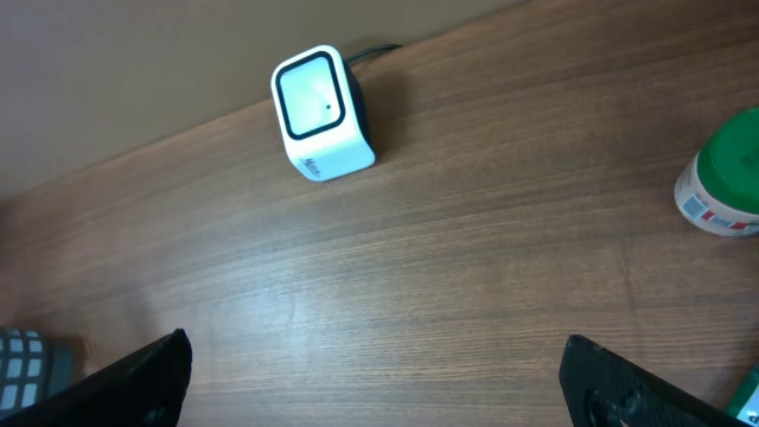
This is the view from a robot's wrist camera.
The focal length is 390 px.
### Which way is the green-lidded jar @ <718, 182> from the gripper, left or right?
Right

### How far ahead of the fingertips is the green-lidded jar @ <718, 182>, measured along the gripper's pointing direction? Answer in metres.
0.160 metres

